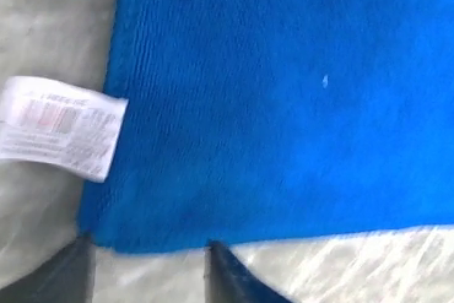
### Say whether the royal blue towel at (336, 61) is less than 1.7 in from the pincer tips. Write 1 for yes and 0 for no.
0

### How far forward along the tool axis does the white label sit relative to the gripper's fingertips? Reply in plain English.
For the fingertips to be even with the white label, the arm must advance 0.9 in.

### Within 0.7 in, is the end effector aimed at the white label? Write 1 for yes and 0 for no.
0

